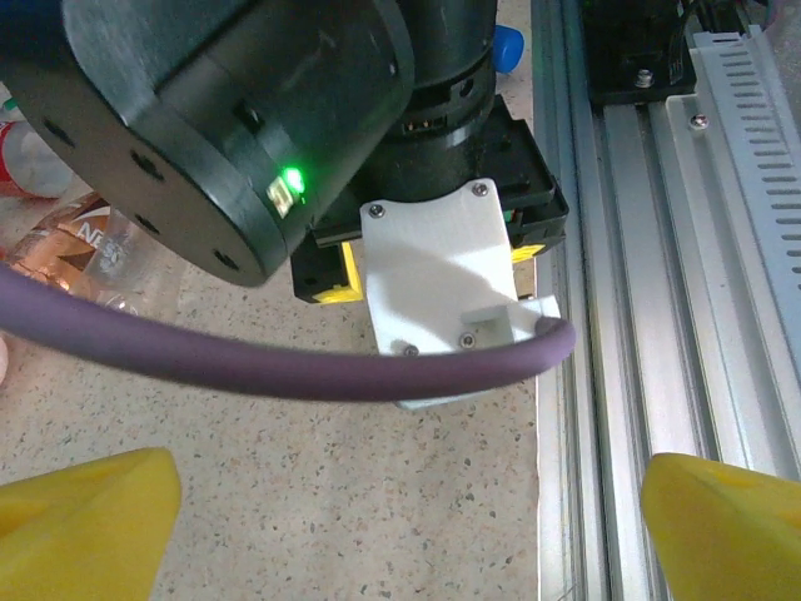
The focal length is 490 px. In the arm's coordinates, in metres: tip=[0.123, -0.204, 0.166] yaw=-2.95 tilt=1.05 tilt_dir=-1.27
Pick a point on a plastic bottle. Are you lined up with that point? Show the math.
Plastic bottle: at (132, 276)
Where the gripper would land if it went straight down: (473, 554)
Gap right in the picture ≈ -0.234 m
Gap up in the picture ≈ 0.183 m
Picture right, in the arm's axes = (cos(yaw), sin(yaw)) = (cos(-2.95), sin(-2.95)) = (-0.982, -0.190)
Picture up, in the arm's axes = (-sin(yaw), cos(yaw)) = (0.190, -0.982)
Move = gap right × picture right + gap up × picture up = -0.234 × (-0.982, -0.190) + 0.183 × (0.190, -0.982) = (0.265, -0.135) m
Target = tip + move = (0.123, -0.204) + (0.265, -0.135) = (0.388, -0.339) m
Length of the move = √(0.265² + (-0.135)²) = 0.297 m
Lined up (within 0.02 m)? 0.297 ≥ 0.02, so no
